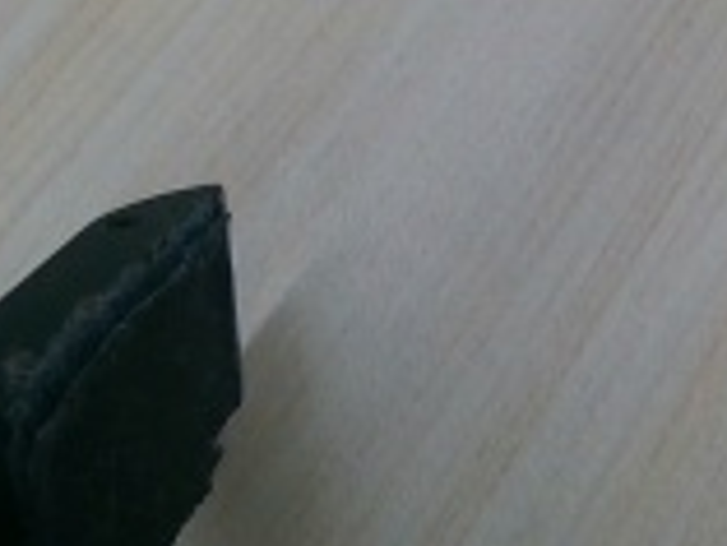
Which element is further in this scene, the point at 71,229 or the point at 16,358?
the point at 71,229

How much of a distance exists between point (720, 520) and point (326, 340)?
4.3 centimetres

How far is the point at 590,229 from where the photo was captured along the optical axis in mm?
108

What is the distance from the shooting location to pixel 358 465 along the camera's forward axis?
103mm

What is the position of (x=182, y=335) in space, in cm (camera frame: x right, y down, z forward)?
(-1.3, 0.5, 8.2)

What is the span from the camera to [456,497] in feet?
0.327

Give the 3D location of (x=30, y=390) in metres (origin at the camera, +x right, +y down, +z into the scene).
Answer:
(-0.019, 0.007, 0.066)

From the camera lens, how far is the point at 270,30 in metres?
0.125

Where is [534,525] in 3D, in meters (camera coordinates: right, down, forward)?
(0.017, 0.024, 0.097)

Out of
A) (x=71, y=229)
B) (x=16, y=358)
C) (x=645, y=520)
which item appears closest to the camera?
(x=16, y=358)

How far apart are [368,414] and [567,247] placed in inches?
1.07

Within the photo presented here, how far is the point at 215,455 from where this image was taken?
0.324 ft

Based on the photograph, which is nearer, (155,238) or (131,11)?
(155,238)

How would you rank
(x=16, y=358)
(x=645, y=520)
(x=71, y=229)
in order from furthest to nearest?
(x=71, y=229) → (x=645, y=520) → (x=16, y=358)

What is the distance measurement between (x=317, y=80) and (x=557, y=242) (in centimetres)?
3.5

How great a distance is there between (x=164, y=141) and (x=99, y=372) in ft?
0.178

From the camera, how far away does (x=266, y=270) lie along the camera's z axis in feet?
0.368

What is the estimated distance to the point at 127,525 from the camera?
77mm

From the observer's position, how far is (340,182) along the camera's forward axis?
0.115 meters

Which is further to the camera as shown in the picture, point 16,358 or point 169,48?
point 169,48

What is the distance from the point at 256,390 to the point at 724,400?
0.156 feet

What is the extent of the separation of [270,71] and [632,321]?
52 millimetres

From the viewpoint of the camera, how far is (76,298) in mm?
74
